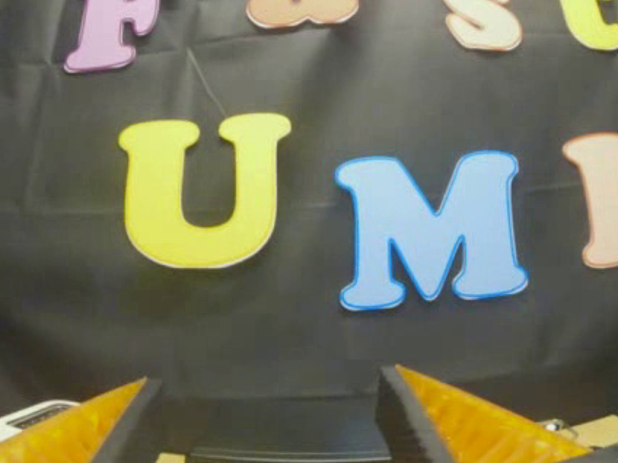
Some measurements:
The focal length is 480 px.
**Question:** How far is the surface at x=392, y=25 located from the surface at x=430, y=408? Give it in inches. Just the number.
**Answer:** 40.1

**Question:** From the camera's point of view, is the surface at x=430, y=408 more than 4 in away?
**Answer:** Yes.

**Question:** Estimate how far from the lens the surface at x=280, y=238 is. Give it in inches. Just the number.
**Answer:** 34.5

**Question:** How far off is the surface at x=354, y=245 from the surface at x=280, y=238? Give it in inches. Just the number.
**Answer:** 5.5

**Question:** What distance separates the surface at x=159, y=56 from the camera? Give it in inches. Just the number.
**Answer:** 37.2

